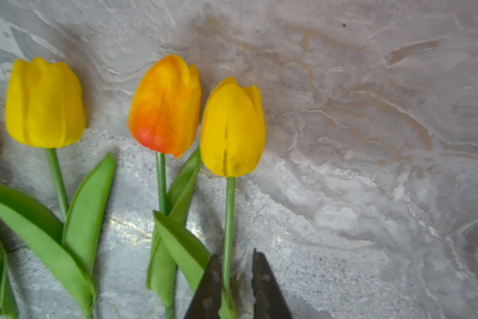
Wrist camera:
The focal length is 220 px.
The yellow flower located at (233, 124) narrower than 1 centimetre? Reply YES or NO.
NO

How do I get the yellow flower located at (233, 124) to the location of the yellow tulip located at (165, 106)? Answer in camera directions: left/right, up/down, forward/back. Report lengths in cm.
left: 3.1 centimetres / up: 0.8 centimetres / back: 0.0 centimetres

